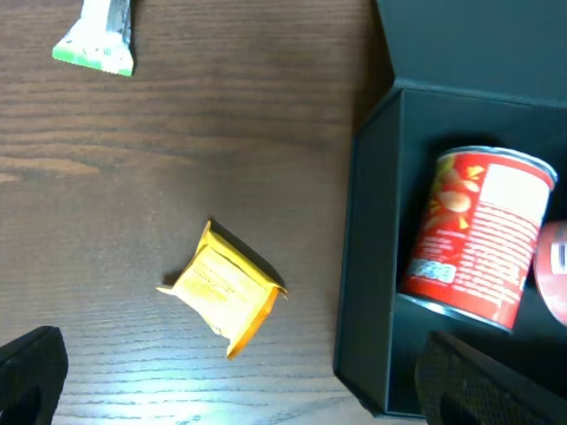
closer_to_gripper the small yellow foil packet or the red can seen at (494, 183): the small yellow foil packet
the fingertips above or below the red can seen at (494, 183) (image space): below
